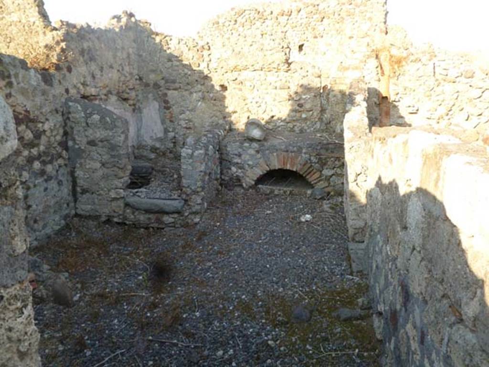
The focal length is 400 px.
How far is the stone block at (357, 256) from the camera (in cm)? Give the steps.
Edges: (356, 242), (358, 273)
Real span ≈ 34.0 cm
Apparent span = √((358 − 356)² + (273 − 242)²) = 31 px
Distance = focal length × real span ÷ apparent span = 400 × 34.0 ÷ 31 = 438.7 cm
